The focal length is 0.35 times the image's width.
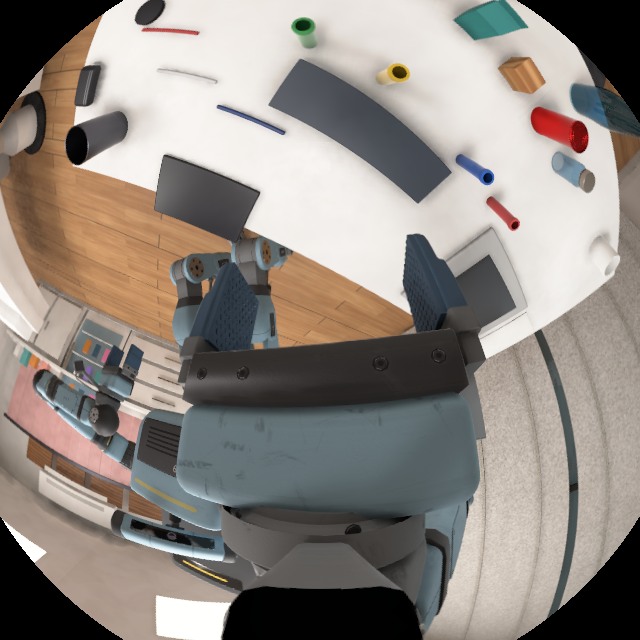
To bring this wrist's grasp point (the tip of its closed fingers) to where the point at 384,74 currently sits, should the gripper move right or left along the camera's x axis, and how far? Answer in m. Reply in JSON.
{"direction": "right", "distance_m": 0.079}

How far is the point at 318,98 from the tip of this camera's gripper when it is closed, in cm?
29.4

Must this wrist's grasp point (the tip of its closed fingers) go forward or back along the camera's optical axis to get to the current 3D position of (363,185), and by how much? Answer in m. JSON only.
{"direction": "forward", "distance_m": 0.224}

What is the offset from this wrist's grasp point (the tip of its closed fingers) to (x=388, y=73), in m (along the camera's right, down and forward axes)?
(0.077, -0.254, 0.010)

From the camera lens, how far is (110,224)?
1064 mm

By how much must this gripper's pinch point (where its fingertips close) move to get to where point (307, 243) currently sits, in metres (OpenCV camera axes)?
(-0.028, -0.136, 0.338)

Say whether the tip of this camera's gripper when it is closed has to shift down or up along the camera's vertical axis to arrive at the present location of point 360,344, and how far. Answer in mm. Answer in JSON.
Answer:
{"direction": "down", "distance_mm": 36}

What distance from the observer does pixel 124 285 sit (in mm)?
1610

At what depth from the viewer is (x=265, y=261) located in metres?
0.78

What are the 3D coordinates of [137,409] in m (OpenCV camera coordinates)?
(-2.070, 1.015, 1.836)

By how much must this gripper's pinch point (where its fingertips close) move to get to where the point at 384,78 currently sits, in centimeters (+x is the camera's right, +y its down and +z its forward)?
(8.1, -28.1, 3.3)

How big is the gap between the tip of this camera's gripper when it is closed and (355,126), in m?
0.28

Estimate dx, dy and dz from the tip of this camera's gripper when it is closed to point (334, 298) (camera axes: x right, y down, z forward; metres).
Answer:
(0.109, -0.136, 1.596)

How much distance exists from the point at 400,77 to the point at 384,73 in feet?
0.07

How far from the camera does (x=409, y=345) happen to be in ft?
0.21

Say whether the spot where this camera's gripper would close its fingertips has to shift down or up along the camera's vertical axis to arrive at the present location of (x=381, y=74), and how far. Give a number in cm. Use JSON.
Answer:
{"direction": "up", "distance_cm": 29.3}

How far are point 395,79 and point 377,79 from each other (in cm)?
8.1

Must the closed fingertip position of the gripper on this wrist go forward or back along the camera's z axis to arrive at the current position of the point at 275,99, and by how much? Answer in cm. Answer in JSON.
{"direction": "forward", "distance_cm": 8.0}

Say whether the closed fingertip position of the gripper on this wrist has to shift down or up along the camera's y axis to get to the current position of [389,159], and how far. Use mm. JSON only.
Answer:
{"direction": "up", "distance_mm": 224}

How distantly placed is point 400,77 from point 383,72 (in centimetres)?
2.3
